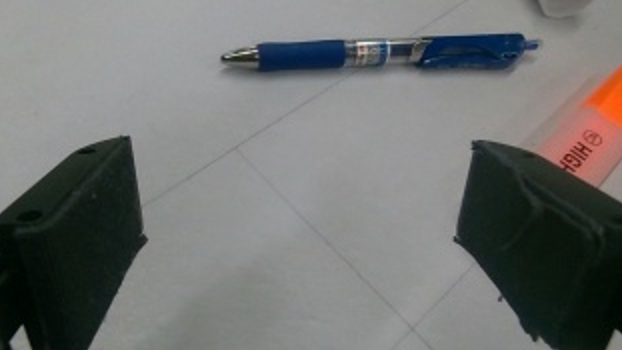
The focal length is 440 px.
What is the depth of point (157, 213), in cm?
15.7
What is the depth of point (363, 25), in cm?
21.2
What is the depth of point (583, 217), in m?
0.070
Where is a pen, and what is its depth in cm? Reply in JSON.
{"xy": [479, 51], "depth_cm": 19.6}
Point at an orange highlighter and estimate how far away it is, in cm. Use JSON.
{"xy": [601, 129], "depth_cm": 16.9}
